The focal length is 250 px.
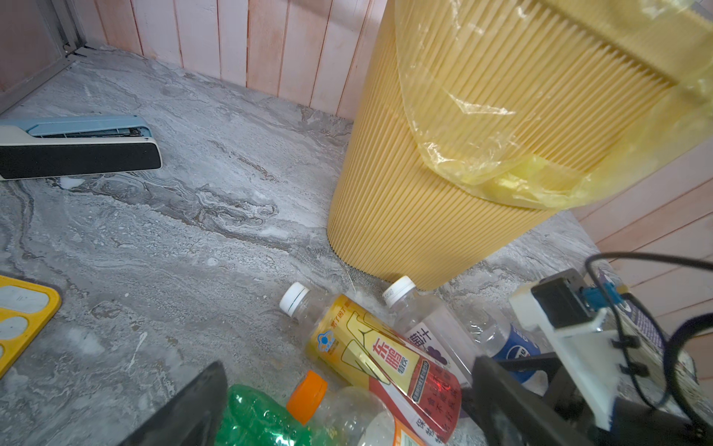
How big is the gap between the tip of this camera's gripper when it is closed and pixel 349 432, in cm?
11.3

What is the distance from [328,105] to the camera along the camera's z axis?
574 millimetres

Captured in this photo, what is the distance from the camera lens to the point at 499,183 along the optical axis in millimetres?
191

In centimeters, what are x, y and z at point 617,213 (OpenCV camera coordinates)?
(69.9, -4.1, 64.9)

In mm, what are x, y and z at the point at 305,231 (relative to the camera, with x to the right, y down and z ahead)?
(-61, 2, 350)

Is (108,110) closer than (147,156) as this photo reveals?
No

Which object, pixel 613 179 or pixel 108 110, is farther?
pixel 108 110

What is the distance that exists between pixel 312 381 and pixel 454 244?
189 mm

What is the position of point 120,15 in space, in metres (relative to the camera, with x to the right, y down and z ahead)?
(-0.398, -0.350, 0.435)

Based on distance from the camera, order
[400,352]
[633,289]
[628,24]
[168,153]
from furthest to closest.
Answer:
[633,289]
[168,153]
[400,352]
[628,24]

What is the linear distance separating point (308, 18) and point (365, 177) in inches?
15.29

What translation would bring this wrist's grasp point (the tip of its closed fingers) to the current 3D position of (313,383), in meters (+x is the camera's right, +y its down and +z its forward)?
(-0.026, 0.054, 0.090)

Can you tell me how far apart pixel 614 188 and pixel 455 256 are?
0.462 ft

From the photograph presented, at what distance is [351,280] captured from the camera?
33.0 cm

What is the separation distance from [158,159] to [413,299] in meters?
0.355

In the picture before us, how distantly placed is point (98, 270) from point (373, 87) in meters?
0.306

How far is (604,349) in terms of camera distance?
180mm

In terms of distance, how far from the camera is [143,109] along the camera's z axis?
37.9 centimetres

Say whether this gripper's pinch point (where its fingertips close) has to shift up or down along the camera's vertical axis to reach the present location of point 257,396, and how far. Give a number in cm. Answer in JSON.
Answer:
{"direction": "down", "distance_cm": 7.1}

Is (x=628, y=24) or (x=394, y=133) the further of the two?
(x=394, y=133)

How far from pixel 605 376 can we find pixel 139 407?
0.351 meters

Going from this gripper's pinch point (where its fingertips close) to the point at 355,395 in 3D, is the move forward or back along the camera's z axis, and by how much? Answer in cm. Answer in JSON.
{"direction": "forward", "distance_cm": 9.8}

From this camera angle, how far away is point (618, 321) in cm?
17.3

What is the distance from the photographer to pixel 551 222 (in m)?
0.615

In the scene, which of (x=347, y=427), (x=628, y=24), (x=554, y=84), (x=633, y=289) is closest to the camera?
(x=628, y=24)

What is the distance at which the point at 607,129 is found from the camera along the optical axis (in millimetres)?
158

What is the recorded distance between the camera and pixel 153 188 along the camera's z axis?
310mm
